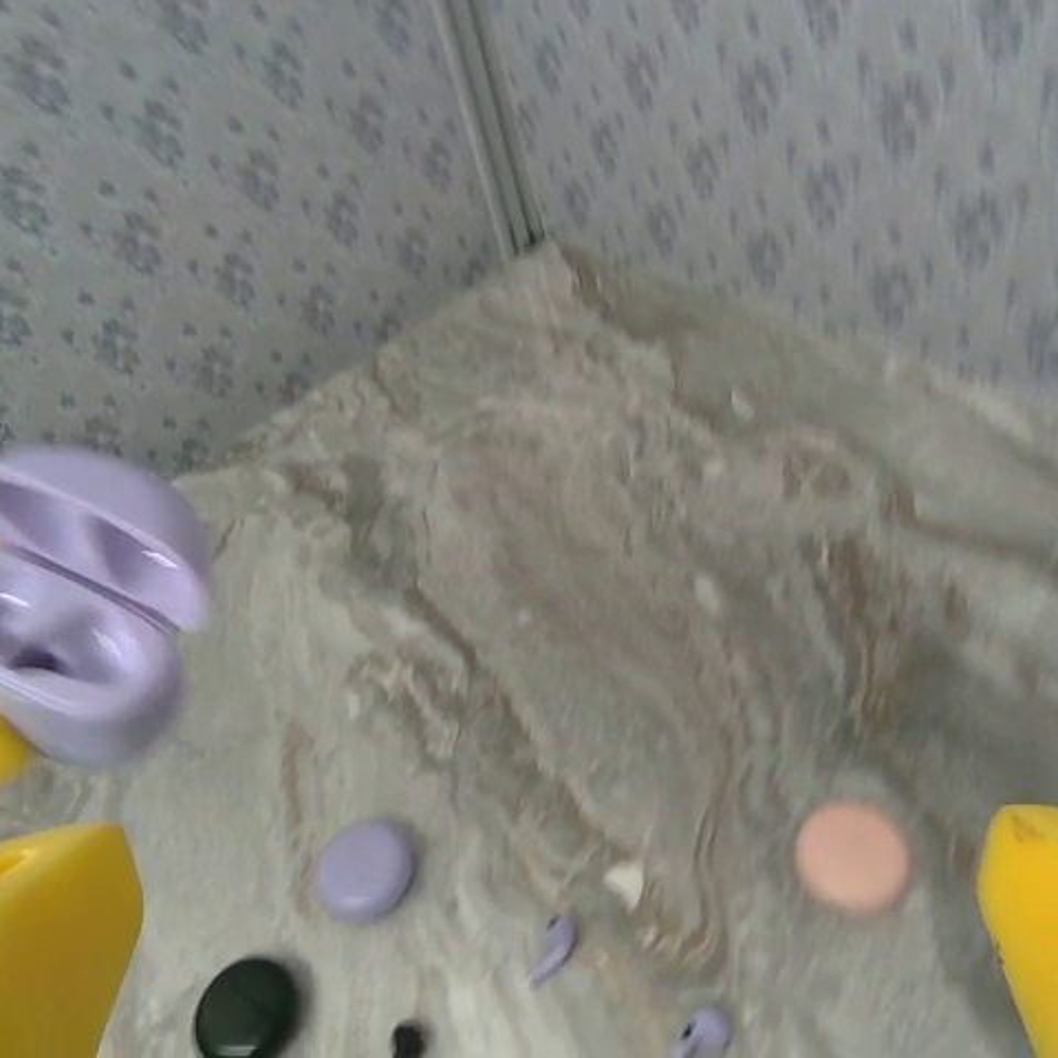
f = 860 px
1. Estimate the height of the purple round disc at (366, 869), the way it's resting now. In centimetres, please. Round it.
2 cm
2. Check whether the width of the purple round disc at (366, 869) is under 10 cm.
yep
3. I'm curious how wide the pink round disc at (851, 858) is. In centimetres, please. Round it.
5 cm
